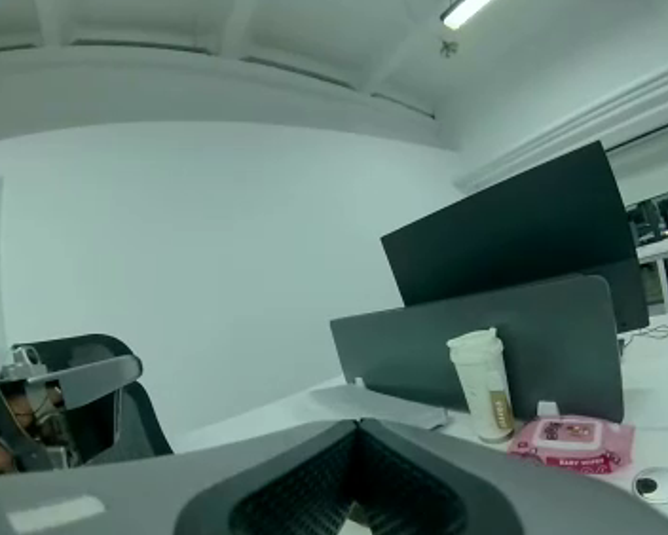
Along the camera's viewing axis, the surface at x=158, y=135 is 6 feet out.
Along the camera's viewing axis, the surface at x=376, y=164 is 9 feet out.
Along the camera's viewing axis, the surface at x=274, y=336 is 6 feet out.
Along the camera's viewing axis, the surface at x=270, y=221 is 7 feet out.
